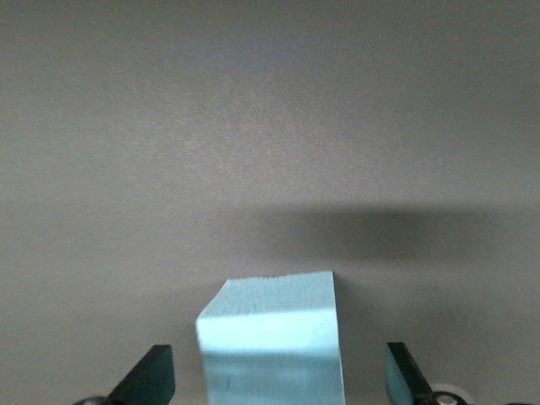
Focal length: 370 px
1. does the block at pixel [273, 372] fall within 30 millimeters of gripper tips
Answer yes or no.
Yes.
